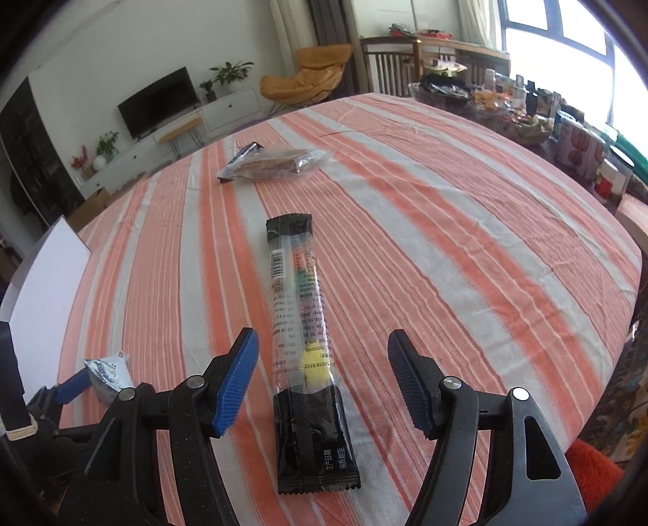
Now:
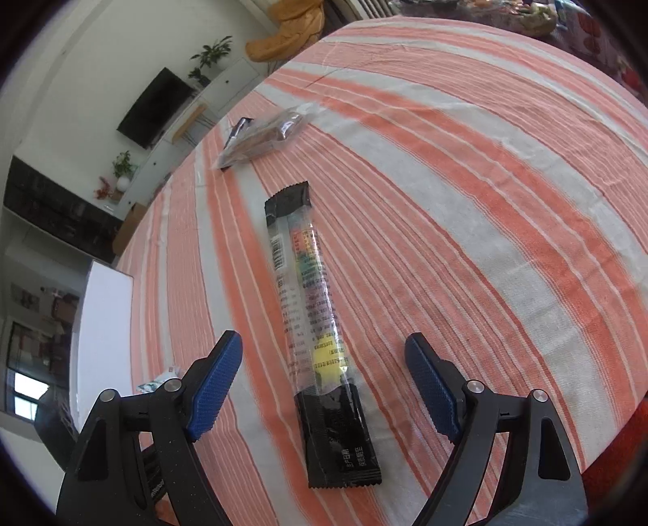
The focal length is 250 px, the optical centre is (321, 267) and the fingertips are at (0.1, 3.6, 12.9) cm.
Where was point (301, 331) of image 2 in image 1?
[294, 333]
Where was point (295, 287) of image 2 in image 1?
[292, 295]
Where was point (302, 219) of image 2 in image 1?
[304, 243]
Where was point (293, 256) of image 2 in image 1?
[293, 270]
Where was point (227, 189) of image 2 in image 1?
[223, 200]
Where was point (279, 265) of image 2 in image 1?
[277, 274]
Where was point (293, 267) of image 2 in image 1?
[292, 279]
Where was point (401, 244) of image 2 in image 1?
[389, 281]
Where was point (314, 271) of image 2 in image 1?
[312, 286]
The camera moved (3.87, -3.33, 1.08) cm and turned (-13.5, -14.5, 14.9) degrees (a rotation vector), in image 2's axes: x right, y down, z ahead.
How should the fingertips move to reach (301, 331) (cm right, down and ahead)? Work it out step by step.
Match in image 1: (294, 333)
Lens distortion: small
With the camera's turn undone = (294, 333) rotated by (13.5, 14.5, -14.9) degrees = (367, 270)
Shift in x = 367 - 301 = 66 px
Pixels from centre = 367 - 321 = 46 px
Depth = (focal length * move right - pixels from centre * move ahead) / shift = (250 * 3.87 - 46 * 1.08) / 66 = (967.5 - 49.68) / 66 = 917.82 / 66 = 13.9 cm
Right of the camera = (x - centre x) * depth / focal length = (301 - 321) * 13.9 / 250 = -1.1 cm
Down from the camera = (y - centre y) * depth / focal length = (331 - 267) * 13.9 / 250 = 3.6 cm
From the fingertips = (right, down, depth) - fingertips = (-1.1, 3.6, 13.9) - (0.1, 3.6, 12.9) = (-1.2, 0.0, 1.0) cm
Would the fingertips close on that exact spot? maybe
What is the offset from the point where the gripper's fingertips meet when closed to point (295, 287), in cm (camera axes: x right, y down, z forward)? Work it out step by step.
Match in image 1: (292, 295)
Lens distortion: small
With the camera's turn undone = (292, 295) rotated by (13.5, 14.5, -14.9) degrees = (356, 234)
Shift in x = 356 - 295 = 61 px
Pixels from centre = 356 - 321 = 35 px
Depth = (focal length * move right - pixels from centre * move ahead) / shift = (250 * 3.87 - 35 * 1.08) / 61 = (967.5 - 37.8) / 61 = 929.7 / 61 = 15.2 cm
Right of the camera = (x - centre x) * depth / focal length = (295 - 321) * 15.2 / 250 = -1.6 cm
Down from the camera = (y - centre y) * depth / focal length = (287 - 267) * 15.2 / 250 = 1.2 cm
From the fingertips = (right, down, depth) - fingertips = (-1.6, 1.2, 15.2) - (0.1, 3.6, 12.9) = (-1.7, -2.4, 2.3) cm
Would the fingertips close on that exact spot? no
